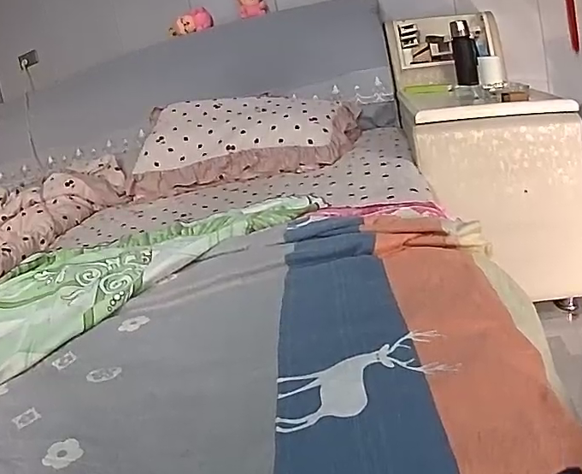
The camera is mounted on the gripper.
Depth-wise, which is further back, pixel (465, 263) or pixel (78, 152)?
pixel (78, 152)
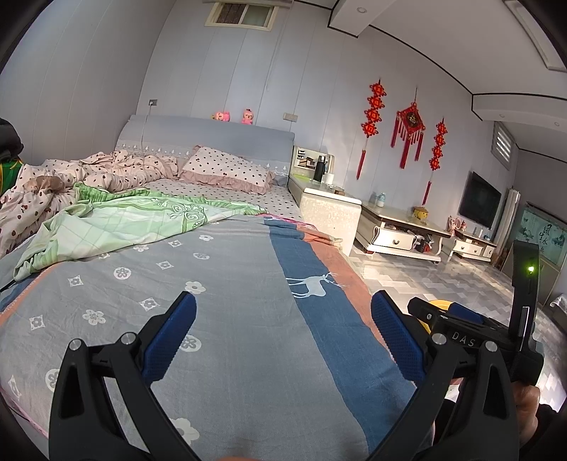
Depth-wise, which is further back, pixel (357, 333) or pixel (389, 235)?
pixel (389, 235)
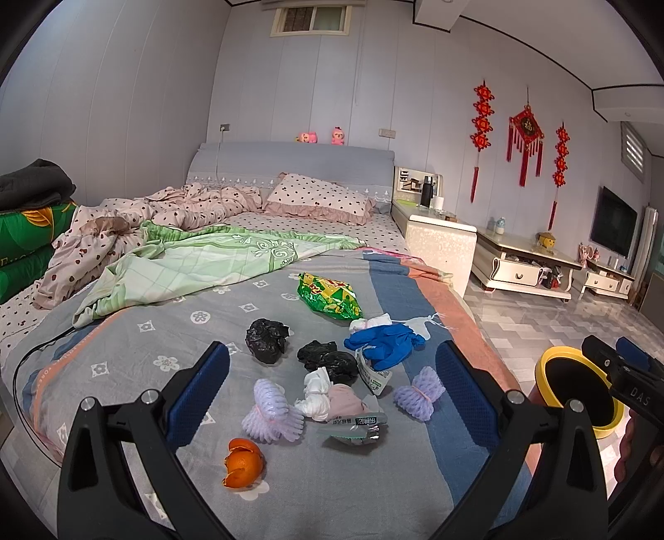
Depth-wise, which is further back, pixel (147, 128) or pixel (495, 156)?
pixel (495, 156)
